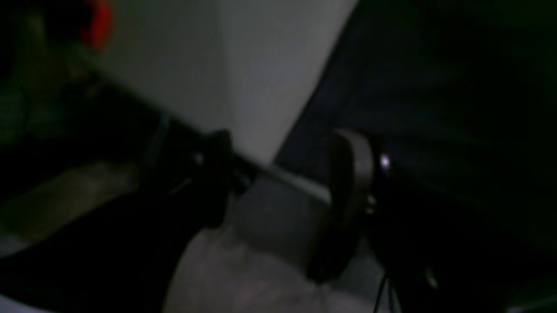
<question>Under 10 inches from the camera, pixel (379, 31)?</question>
<answer>Yes.</answer>
<question>Taking pixel (242, 84) as the reference, how far behind it is pixel (104, 177) in depth? (in inches) Reply in plain English.</question>
<answer>I'd say 30.9 inches.</answer>
<question>Less than 3.5 inches between the lens and pixel (236, 136)?</question>
<answer>No.</answer>
<question>Say the depth of pixel (544, 202). (in inches) Reply in plain English.</question>
<answer>Pixel (544, 202) sits about 7.2 inches away.</answer>
<question>What depth would a depth sensor at the camera report for pixel (174, 64)? (in inches) Reply in plain English.</question>
<answer>About 7.2 inches.</answer>
